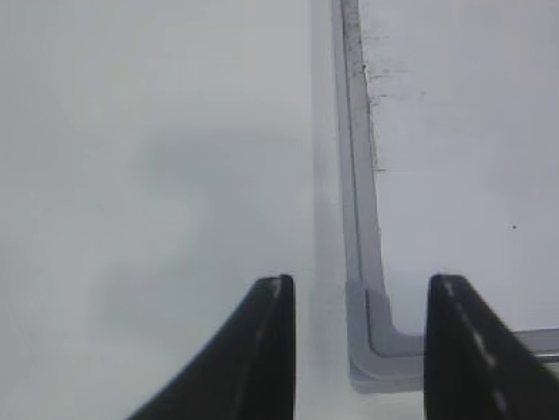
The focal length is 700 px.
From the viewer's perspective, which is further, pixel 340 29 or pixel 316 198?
pixel 340 29

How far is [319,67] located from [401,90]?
0.059 meters

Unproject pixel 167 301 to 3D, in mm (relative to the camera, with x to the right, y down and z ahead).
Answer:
(-56, 46, 370)

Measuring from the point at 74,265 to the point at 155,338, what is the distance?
66 millimetres

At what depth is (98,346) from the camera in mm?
362

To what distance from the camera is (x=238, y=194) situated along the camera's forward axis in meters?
0.399

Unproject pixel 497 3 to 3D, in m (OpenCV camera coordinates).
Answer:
(0.143, -0.136, 0.442)

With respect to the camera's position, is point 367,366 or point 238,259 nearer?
point 367,366

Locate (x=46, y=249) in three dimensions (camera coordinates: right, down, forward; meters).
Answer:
(-0.125, 0.020, 0.398)

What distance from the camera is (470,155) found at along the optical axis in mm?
381

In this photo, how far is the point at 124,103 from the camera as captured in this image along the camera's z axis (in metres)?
0.450

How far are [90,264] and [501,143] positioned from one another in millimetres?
233

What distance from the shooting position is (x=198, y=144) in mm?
423

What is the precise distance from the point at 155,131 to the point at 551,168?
23.3cm

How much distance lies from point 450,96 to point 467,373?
0.339 metres

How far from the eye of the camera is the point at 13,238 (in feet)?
1.331

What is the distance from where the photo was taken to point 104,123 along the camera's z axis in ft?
1.453

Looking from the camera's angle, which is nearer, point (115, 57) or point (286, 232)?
point (286, 232)

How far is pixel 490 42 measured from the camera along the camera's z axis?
1.394 ft

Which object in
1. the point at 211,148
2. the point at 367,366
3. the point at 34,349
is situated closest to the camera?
the point at 367,366

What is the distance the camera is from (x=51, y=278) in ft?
1.272

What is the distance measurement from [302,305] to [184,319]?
59mm

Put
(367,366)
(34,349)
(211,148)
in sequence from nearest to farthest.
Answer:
(367,366), (34,349), (211,148)
